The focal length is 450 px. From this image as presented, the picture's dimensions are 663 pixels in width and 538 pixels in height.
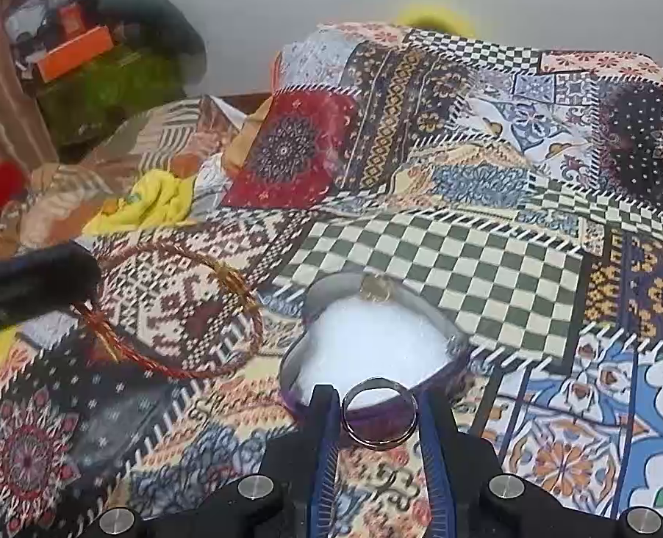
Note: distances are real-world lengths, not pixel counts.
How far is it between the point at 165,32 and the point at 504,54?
1.312 meters

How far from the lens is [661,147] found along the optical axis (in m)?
0.484

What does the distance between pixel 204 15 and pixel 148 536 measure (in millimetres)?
1819

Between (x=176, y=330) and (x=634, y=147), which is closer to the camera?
(x=176, y=330)

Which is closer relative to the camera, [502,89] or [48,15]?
[502,89]

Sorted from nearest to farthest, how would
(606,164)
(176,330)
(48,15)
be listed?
(176,330)
(606,164)
(48,15)

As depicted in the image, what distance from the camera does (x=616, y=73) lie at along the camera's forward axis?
567 millimetres

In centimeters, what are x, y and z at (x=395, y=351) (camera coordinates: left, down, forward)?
(-3.5, 4.5, 24.2)

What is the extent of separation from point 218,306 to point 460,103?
0.431 meters

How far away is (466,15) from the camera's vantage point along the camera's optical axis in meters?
1.198

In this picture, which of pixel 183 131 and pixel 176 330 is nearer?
pixel 176 330

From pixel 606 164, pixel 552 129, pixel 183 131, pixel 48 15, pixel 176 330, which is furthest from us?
pixel 48 15

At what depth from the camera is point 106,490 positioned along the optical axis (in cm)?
22.0

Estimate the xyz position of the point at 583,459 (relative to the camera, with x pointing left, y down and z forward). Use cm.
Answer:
(-12.7, 9.7, 19.1)

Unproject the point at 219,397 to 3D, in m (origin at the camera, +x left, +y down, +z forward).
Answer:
(0.068, 0.076, 0.260)

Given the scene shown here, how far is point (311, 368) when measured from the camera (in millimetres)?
236

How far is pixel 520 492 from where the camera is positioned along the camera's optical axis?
7.1cm

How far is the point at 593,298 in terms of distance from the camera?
0.884ft

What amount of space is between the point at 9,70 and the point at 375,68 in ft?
5.365

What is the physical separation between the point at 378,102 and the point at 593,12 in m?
0.957

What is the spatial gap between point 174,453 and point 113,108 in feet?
4.234

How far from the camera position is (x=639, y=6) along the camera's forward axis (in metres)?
0.931

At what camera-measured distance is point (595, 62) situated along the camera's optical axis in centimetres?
60.7
